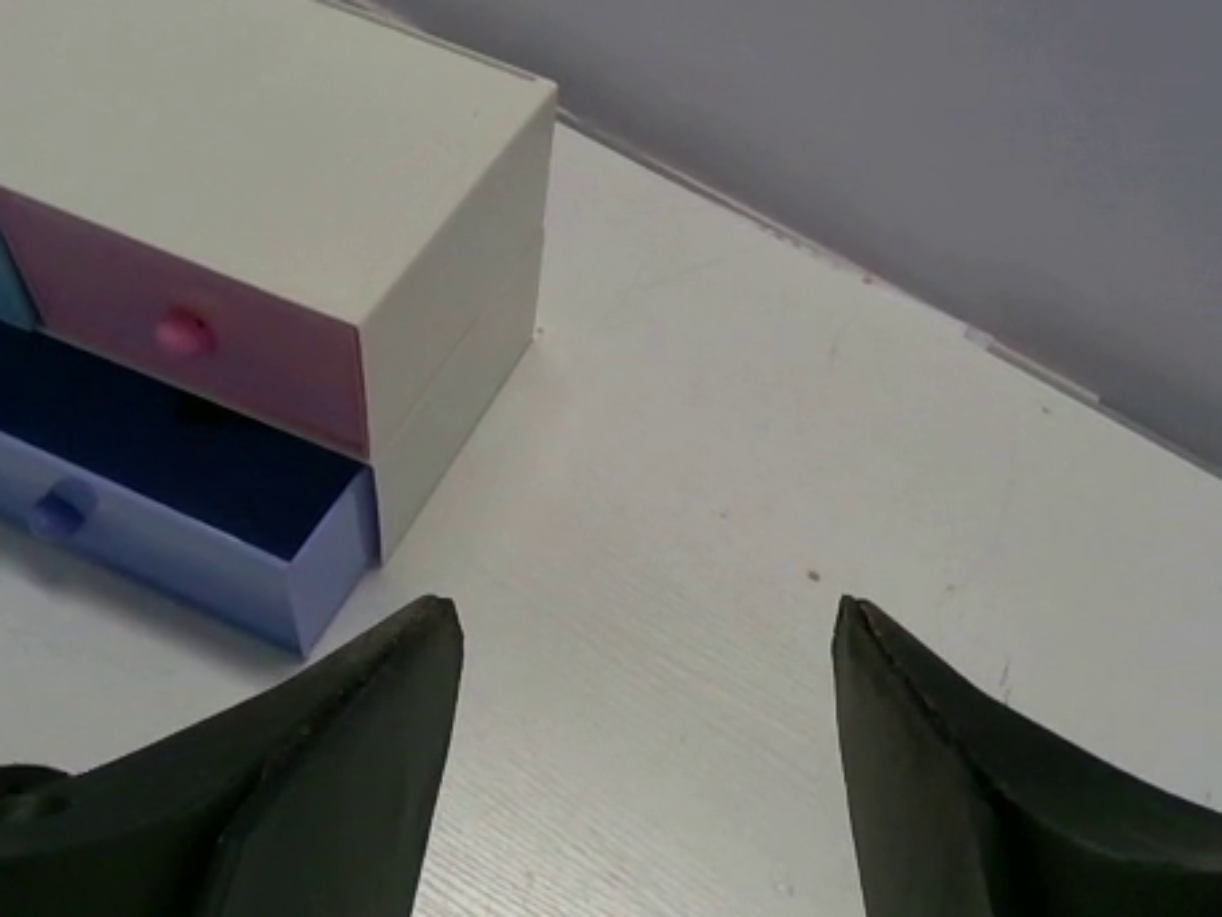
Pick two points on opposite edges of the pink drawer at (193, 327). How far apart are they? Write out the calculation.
Actual size ~ 14.7 cm
Endpoints: (13, 256), (362, 394)
Apparent size = sqrt((362 - 13)**2 + (394 - 256)**2) = 375 px
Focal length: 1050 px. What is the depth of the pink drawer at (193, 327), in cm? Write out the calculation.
Distance from the camera = focal length * actual size / apparent size = 1050 * 14.7 / 375 = 41.2 cm
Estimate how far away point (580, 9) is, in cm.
68.8
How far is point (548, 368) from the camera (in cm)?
58.3
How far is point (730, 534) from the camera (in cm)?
53.9
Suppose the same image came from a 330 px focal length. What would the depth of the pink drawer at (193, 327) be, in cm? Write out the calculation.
Distance from the camera = focal length * actual size / apparent size = 330 * 14.7 / 375 = 12.9 cm
